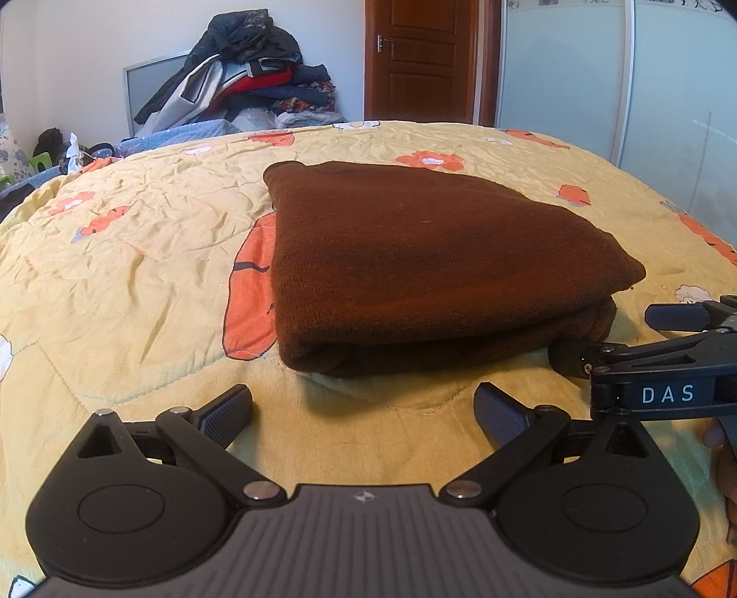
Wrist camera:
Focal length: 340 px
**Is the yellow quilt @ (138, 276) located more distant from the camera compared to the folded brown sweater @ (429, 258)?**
Yep

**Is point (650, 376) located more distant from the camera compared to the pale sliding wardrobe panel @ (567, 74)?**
Nope

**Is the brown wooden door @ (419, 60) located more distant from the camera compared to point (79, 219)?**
Yep

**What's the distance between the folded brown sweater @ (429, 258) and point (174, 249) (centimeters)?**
20.8 centimeters

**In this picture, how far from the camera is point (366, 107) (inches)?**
92.3 inches

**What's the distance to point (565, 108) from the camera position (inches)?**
37.9 inches

